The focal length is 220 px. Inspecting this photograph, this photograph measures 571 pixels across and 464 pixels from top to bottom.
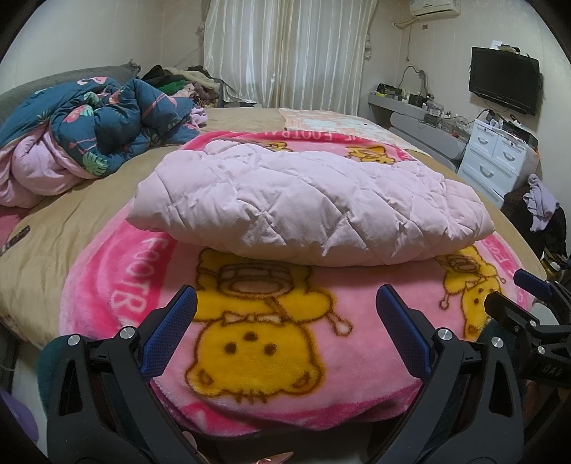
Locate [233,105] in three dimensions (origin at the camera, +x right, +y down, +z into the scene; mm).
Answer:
(-630, -1484, 2331)

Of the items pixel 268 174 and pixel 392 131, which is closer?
pixel 268 174

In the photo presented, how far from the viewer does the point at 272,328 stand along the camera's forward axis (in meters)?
0.23

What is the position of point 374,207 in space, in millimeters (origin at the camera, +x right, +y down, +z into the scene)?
(112, -25, 261)

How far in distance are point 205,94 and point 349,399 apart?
8.613 ft

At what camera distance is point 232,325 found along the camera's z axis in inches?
9.02

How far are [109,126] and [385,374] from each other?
1.01 m

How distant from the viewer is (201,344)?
0.21 meters

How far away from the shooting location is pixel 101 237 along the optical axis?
31.0 cm

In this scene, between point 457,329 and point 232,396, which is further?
point 457,329

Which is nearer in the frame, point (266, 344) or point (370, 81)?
point (266, 344)

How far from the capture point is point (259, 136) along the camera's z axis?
78.6 centimetres

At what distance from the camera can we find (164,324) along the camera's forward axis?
0.08m

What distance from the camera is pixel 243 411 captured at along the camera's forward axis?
171 millimetres

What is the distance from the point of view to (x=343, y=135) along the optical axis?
32.28 inches

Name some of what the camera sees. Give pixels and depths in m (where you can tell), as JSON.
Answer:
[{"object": "pale pink quilted garment", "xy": [307, 203], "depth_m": 0.246}, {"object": "pink cartoon blanket", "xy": [271, 343], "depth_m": 0.218}, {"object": "tan sheet", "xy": [54, 243]}, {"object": "crumpled navy floral duvet", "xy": [107, 132], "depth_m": 0.560}, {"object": "wall TV", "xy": [503, 86]}]

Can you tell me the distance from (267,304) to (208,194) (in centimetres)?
14.4

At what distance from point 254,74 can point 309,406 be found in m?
3.06
